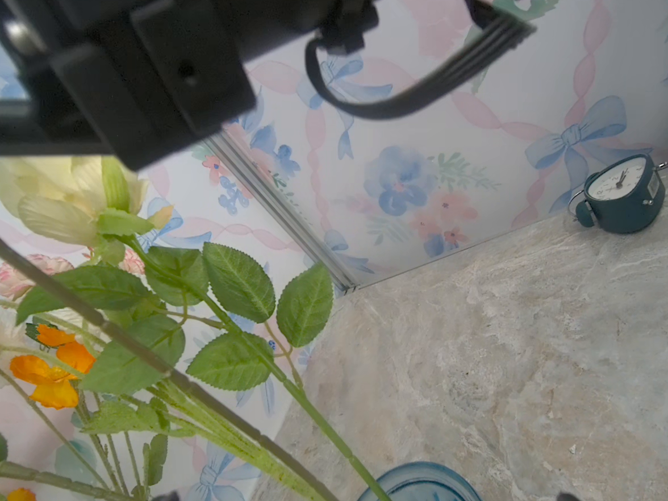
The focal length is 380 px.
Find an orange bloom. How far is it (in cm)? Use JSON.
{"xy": [22, 499], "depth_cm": 47.0}
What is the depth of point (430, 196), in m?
0.741
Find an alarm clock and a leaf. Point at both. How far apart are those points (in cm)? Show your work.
Alarm clock: pixel (624, 191), depth ≈ 48.8 cm
Leaf: pixel (242, 286), depth ≈ 23.5 cm
Difference in the image plane ≈ 42.4 cm
Depth difference = 48.8 − 23.5 = 25.3 cm
Total distance = √(difference in the image plane² + depth difference²) = √(42.4² + 25.3²) = 49.4 cm
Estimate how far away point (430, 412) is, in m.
0.525
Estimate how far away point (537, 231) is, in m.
0.618
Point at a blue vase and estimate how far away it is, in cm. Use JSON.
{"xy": [442, 492], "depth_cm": 21.4}
